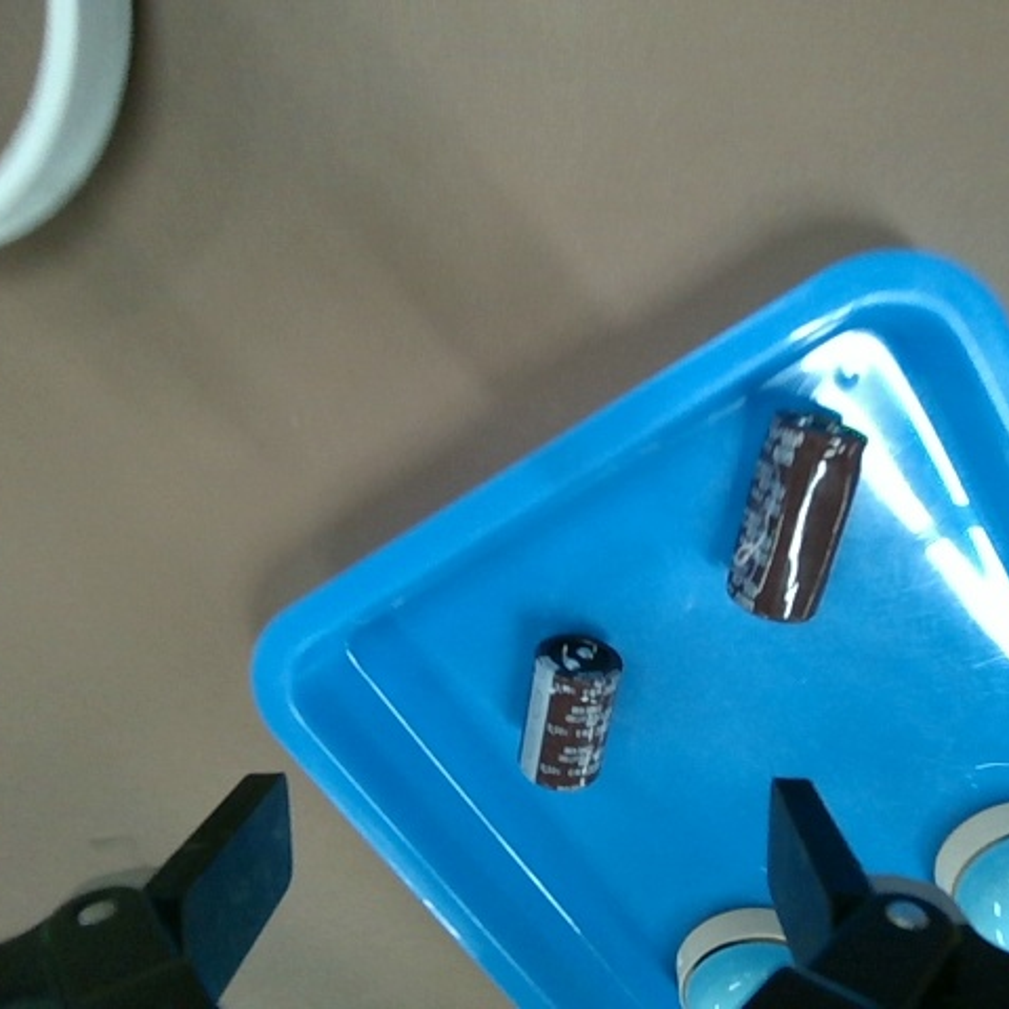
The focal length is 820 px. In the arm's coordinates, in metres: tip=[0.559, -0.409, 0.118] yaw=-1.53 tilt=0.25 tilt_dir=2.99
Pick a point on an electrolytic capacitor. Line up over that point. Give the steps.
Electrolytic capacitor: at (577, 677)
Spot straight below the gripper: (566, 576)
Error right in the image ≈ 0.004 m
Error up in the image ≈ -0.024 m
Image right, in the arm's axes = (cos(yaw), sin(yaw)) = (cos(-1.53), sin(-1.53)) = (0.041, -0.999)
Image up, in the arm's axes = (-sin(yaw), cos(yaw)) = (0.999, 0.041)
Move = error right · image right + error up · image up = 0.004 · (0.041, -0.999) + (-0.024) · (0.999, 0.041) = (-0.024, -0.005) m
Target = tip + move = (0.559, -0.409) + (-0.024, -0.005) = (0.535, -0.414) m
Distance to move = √((-0.024)² + (-0.005)²) = 0.025 m
Lined up before the move (within 0.02 m)? 0.025 ≥ 0.02, so no
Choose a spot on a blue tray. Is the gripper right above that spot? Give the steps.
Blue tray: at (982, 663)
Spot straight below the gripper: (566, 576)
Error right in the image ≈ 0.146 m
Error up in the image ≈ -0.034 m
Image right, in the arm's axes = (cos(yaw), sin(yaw)) = (cos(-1.53), sin(-1.53)) = (0.041, -0.999)
Image up, in the arm's axes = (-sin(yaw), cos(yaw)) = (0.999, 0.041)
Move = error right · image right + error up · image up = 0.146 · (0.041, -0.999) + (-0.034) · (0.999, 0.041) = (-0.028, -0.147) m
Target = tip + move = (0.559, -0.409) + (-0.028, -0.147) = (0.531, -0.556) m
Distance to move = √((-0.028)² + (-0.147)²) = 0.150 m
Lined up (within 0.02 m)? 0.150 ≥ 0.02, so no
